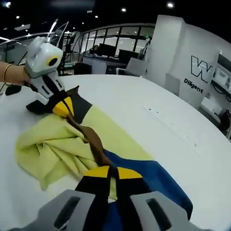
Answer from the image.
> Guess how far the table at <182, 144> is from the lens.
about 258mm
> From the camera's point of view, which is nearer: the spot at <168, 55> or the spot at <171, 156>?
the spot at <171, 156>
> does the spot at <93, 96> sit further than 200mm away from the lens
yes
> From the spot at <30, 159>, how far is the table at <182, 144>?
about 386mm
